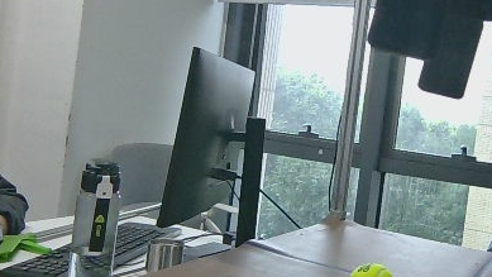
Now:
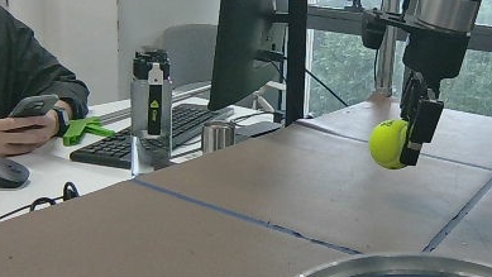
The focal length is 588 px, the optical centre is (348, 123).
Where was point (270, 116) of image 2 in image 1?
[219, 238]
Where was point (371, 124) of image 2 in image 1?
[324, 247]
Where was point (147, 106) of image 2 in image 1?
[91, 221]
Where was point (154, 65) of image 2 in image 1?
[105, 177]
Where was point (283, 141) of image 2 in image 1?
[234, 261]
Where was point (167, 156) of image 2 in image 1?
[107, 275]
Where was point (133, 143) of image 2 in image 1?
[71, 261]
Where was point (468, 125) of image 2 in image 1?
[422, 251]
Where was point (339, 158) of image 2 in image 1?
out of view
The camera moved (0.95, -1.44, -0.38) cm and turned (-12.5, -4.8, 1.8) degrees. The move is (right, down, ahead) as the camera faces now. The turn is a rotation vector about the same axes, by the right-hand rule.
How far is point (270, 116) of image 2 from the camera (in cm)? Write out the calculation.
Same point in image 1: (219, 238)
Lens distortion: small
Corrected for the turn = (219, 238) rotated by (12.5, 4.8, -1.8) degrees = (273, 111)
Shift in y = 111 − 116 = -5 px, too small to triangulate
Estimated depth ≈ 153.7 cm
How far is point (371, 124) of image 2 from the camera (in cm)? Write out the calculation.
Same point in image 1: (324, 247)
Lens distortion: small
Corrected for the turn = (324, 247) rotated by (12.5, 4.8, -1.8) degrees = (375, 117)
Shift in y = 117 − 124 = -7 px, too small to triangulate
Estimated depth ≈ 118.3 cm
